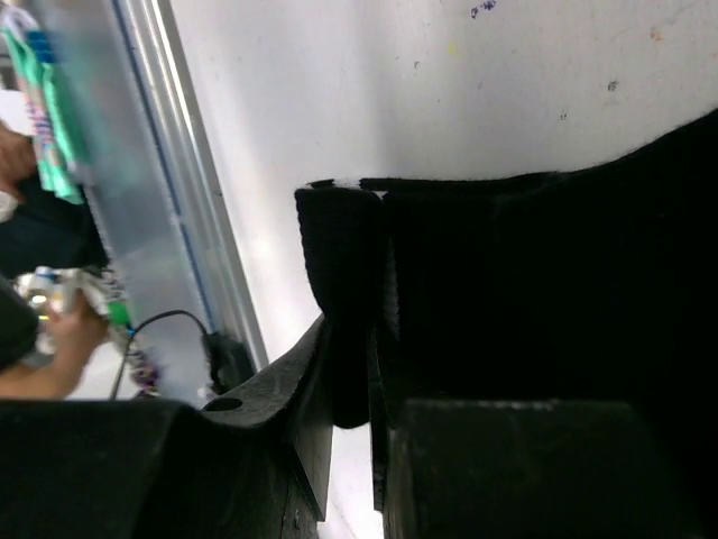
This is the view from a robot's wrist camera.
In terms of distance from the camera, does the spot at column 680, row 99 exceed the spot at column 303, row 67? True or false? false
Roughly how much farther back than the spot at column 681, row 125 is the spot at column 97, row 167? 45.3 centimetres
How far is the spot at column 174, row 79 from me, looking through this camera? 24.4 centimetres
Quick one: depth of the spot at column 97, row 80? 38.9 centimetres
